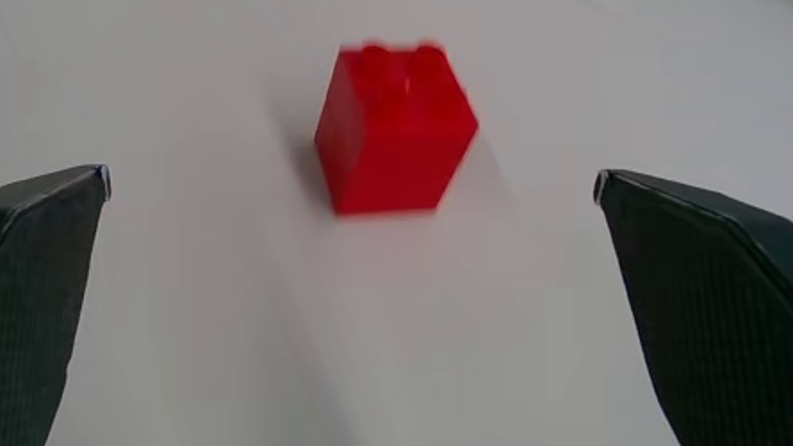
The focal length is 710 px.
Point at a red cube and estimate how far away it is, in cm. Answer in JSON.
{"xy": [396, 131], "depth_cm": 17.6}
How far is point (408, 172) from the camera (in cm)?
18.8
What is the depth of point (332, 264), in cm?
18.6
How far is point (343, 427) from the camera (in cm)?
15.4
